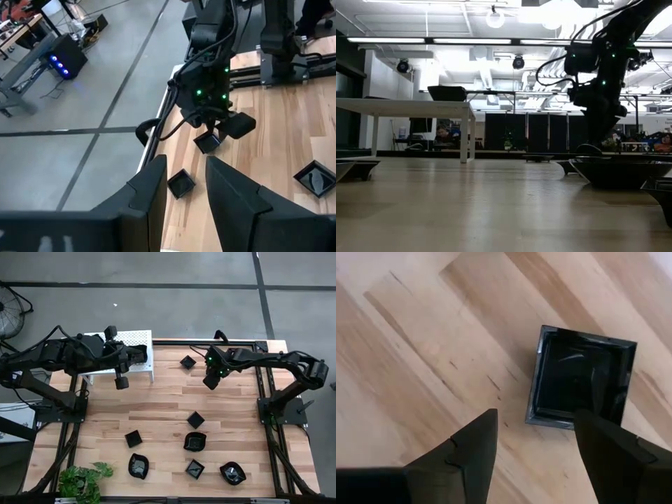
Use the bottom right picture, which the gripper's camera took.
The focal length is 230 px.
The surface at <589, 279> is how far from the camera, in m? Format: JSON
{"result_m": 0.152}

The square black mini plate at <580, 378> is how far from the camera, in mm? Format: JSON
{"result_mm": 151}

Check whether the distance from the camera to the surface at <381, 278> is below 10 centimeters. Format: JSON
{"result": false}

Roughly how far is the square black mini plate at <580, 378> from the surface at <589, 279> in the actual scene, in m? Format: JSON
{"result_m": 0.068}

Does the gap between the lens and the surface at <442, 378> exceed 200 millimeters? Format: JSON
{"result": false}

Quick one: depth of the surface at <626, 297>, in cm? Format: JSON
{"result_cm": 15.2}

